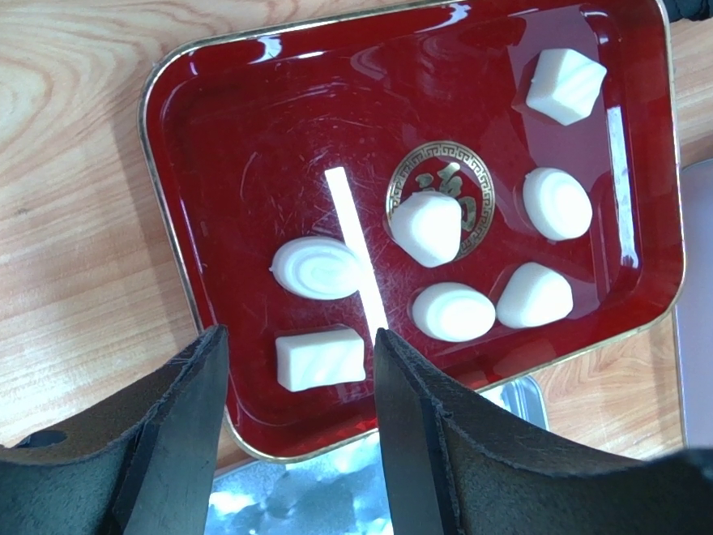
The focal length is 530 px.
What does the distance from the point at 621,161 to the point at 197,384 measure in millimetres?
254

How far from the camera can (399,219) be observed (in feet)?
0.760

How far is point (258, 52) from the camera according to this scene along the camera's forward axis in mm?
200

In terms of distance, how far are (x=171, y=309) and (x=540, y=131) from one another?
0.188 metres

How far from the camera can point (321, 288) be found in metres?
0.214

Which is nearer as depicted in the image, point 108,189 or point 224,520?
point 108,189

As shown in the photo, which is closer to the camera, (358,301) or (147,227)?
(147,227)

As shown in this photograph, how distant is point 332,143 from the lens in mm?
222

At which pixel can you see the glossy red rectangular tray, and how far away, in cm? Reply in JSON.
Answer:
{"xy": [264, 137], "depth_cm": 21.1}

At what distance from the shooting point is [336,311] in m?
0.231

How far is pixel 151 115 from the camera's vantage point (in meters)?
0.186

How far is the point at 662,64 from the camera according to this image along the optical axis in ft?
0.856

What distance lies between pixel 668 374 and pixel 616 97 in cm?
15.8

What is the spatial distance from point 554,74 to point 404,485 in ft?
0.677

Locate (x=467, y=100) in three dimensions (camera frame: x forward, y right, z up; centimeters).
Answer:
(24.3, 4.9, 7.5)

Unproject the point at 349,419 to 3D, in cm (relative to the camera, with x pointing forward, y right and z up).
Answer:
(23.6, -0.4, -6.8)

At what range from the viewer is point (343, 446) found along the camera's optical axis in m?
0.225

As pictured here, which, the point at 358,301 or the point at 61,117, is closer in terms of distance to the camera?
the point at 61,117
